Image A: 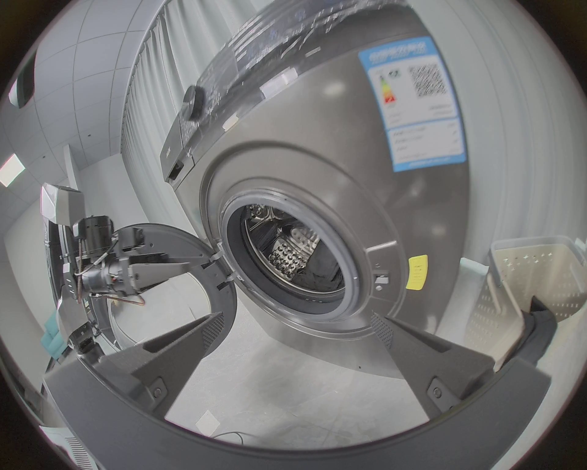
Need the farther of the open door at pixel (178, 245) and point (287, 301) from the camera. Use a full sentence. Depth comparison of the open door at pixel (178, 245) and point (287, 301): the farther is point (287, 301).
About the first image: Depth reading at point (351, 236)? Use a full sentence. In camera coordinates, point (351, 236) has a depth of 195mm.
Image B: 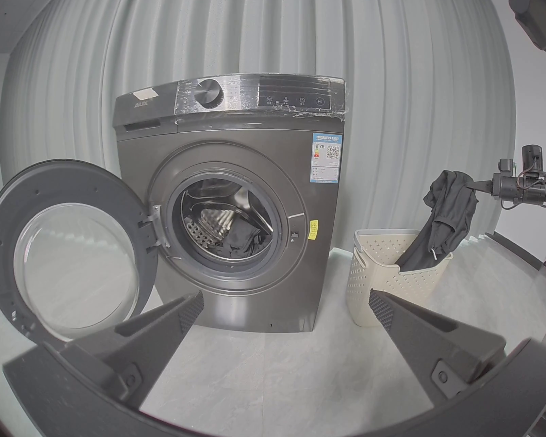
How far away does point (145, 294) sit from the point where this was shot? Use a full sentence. From the lens, point (145, 294) is about 431mm away.
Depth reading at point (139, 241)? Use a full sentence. Point (139, 241) is at a depth of 404mm.
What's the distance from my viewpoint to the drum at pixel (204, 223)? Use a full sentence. The depth of the drum at pixel (204, 223) is 754mm.
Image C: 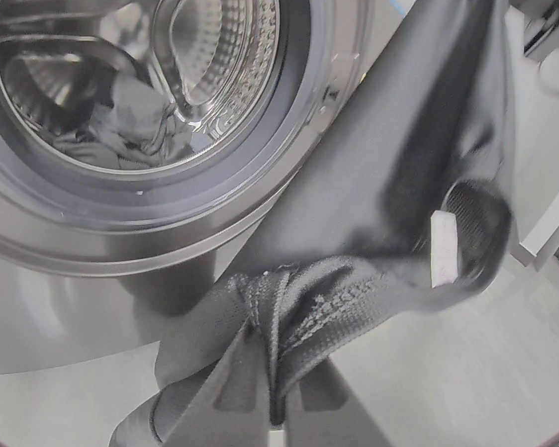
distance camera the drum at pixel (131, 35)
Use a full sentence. The drum at pixel (131, 35) appears at a camera distance of 312mm.
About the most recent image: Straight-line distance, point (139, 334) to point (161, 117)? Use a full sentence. A straight line from point (139, 334) to point (161, 117) would be 349mm long.
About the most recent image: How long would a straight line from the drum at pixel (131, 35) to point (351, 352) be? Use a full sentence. distance from the drum at pixel (131, 35) to point (351, 352) is roughly 774mm
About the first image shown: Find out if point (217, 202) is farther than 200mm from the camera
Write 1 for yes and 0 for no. 1
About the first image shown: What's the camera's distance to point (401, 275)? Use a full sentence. The distance between the camera and point (401, 275) comes out to 175mm.
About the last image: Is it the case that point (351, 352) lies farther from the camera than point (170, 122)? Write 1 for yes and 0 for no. 1
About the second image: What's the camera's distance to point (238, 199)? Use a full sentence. The z-distance from the camera to point (238, 199) is 730mm.
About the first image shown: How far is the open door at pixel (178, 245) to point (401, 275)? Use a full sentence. The straight-line distance between the open door at pixel (178, 245) and point (401, 275) is 457mm.
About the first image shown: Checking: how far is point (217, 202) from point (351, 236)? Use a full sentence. The direct distance between point (217, 202) and point (351, 236) works out to 273mm.
